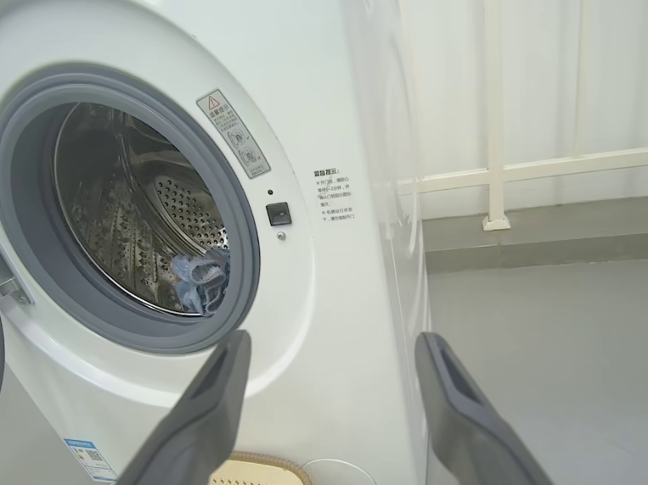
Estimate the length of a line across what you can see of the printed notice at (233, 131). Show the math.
Real span ≈ 8.0 cm
Opposite edges: (207, 95), (263, 173)
Apparent span = sqrt((263 - 207)^2 + (173 - 95)^2) = 96 px
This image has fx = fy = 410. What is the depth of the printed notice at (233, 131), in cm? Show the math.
Depth = focal length * real span / apparent span = 410 * 8.0 / 96 = 34.2 cm
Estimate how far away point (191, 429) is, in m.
0.07
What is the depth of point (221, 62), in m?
0.32
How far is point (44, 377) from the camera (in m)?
0.59
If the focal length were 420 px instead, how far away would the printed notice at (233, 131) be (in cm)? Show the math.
Depth = focal length * real span / apparent span = 420 * 8.0 / 96 = 35.0 cm
